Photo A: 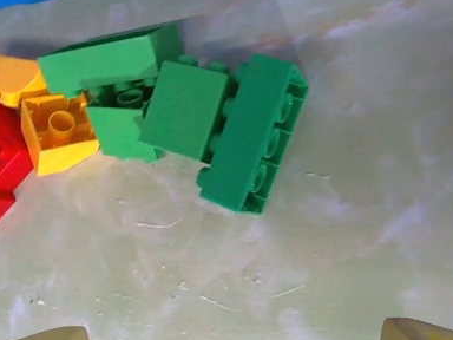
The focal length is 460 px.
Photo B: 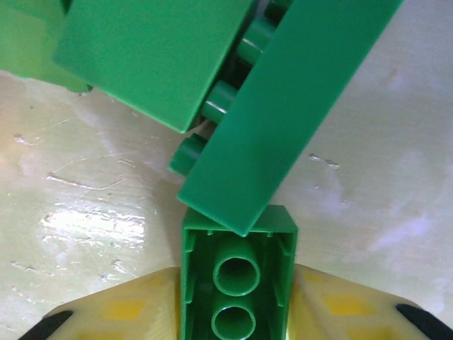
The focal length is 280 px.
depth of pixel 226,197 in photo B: 2.5 in
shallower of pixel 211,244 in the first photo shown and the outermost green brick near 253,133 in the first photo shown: the outermost green brick near 253,133 in the first photo shown
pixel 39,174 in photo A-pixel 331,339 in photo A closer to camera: pixel 331,339 in photo A
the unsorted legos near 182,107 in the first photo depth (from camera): 7.8 in
